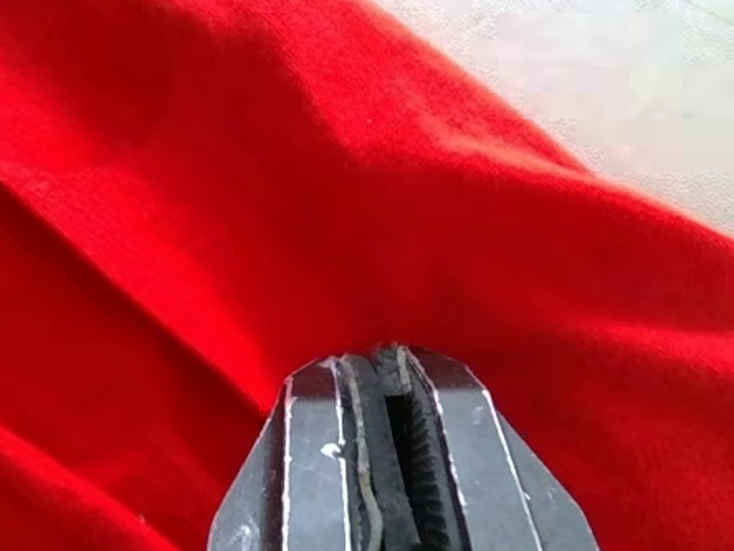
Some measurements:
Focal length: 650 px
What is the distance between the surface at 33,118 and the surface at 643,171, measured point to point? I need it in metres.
0.106
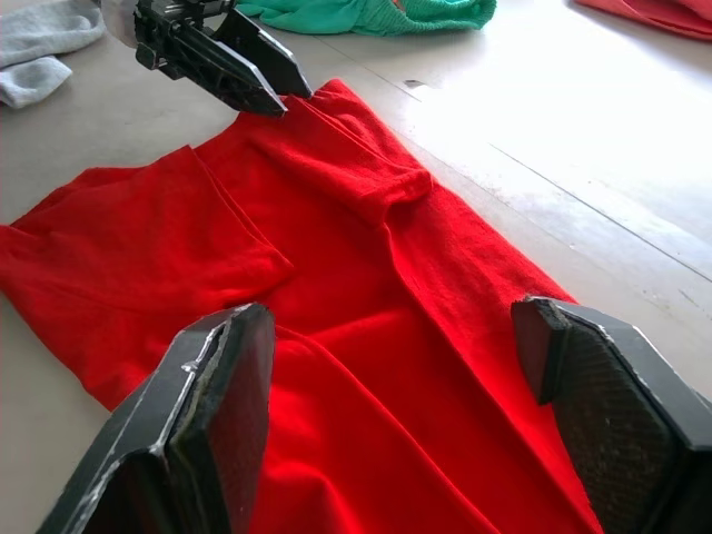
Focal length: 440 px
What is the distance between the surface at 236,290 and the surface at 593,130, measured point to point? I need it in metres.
0.254
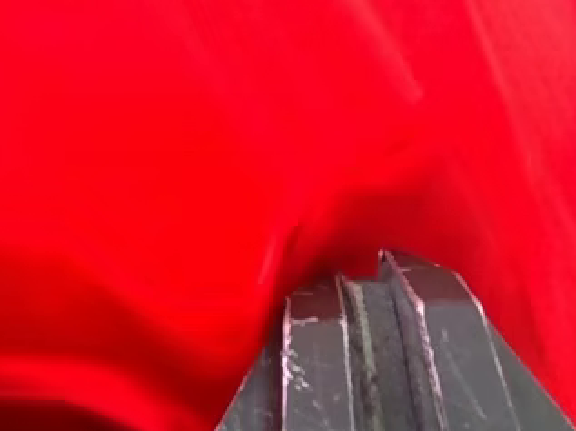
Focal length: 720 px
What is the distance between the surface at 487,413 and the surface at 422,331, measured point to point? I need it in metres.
0.010
